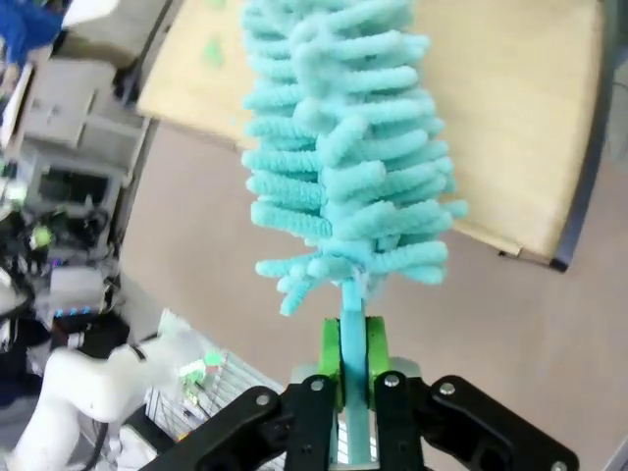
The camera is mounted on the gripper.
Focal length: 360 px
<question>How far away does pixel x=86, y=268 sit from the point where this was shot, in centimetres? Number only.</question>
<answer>199.5</answer>
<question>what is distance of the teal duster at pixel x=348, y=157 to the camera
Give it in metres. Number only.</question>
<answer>0.111</answer>
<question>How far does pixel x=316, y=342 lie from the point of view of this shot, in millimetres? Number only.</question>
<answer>596</answer>
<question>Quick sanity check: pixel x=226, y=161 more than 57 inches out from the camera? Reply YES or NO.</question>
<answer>NO</answer>
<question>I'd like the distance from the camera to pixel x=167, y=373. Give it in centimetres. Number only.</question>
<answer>77.8</answer>
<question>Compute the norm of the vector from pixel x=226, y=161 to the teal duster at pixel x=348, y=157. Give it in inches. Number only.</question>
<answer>24.2</answer>
